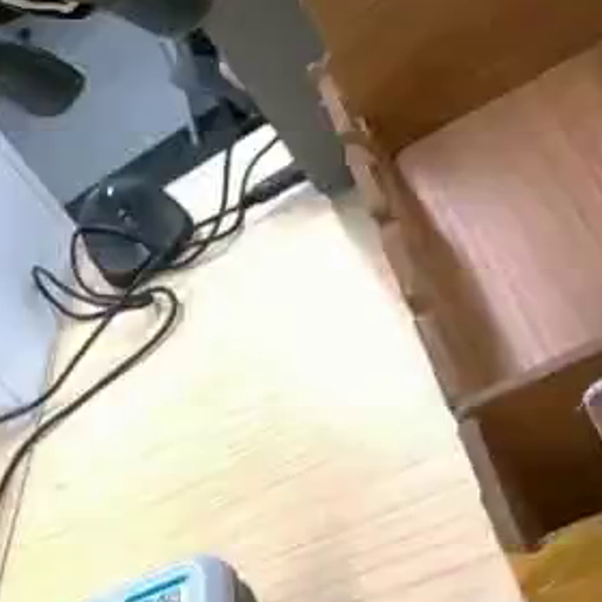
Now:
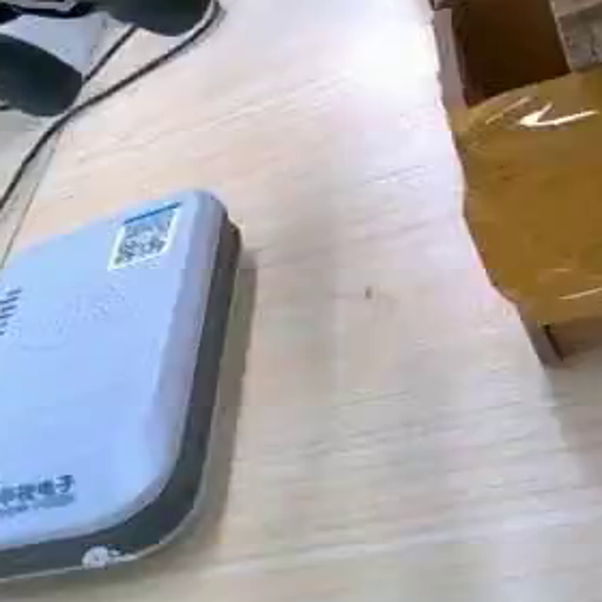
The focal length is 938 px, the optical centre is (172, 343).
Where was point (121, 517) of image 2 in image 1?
out of view
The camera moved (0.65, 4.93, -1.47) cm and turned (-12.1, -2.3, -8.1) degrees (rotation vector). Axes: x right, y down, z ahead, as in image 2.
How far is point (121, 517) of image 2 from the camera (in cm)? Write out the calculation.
Same point in image 1: out of view, so can't triangulate
Estimated depth ≈ 20.7 cm
